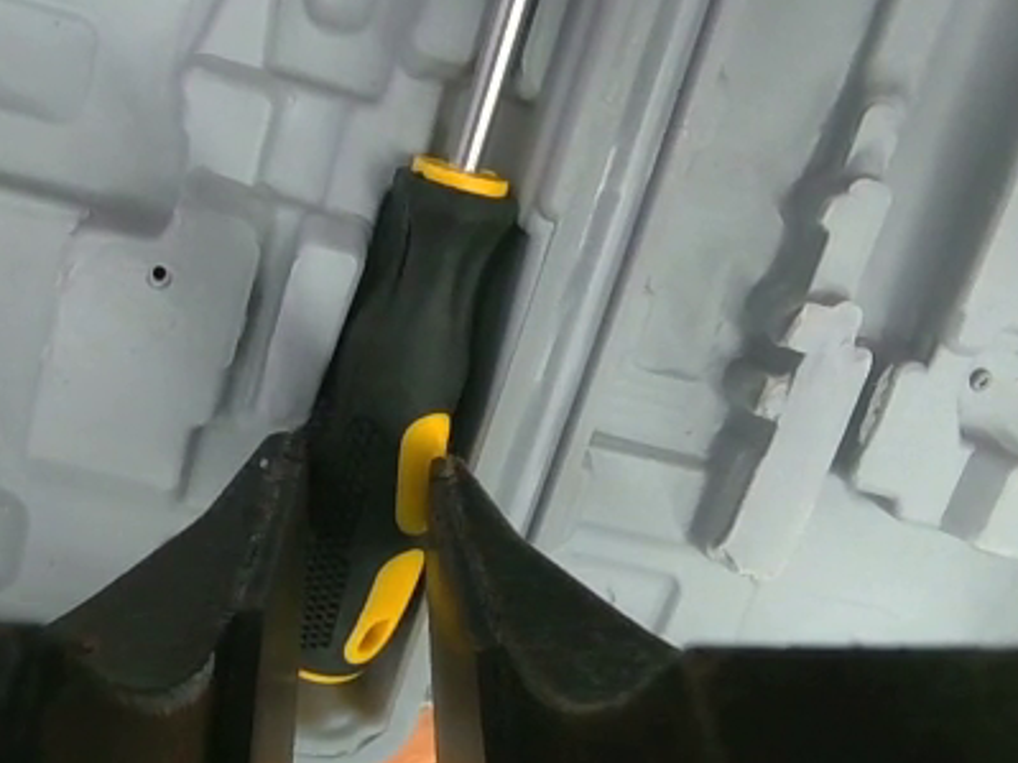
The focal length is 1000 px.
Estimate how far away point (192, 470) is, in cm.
15.7
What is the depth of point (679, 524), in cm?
17.2
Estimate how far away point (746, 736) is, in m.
0.032
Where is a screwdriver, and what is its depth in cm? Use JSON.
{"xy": [399, 373], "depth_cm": 14.0}
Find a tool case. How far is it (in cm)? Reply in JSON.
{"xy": [88, 19], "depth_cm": 14.4}
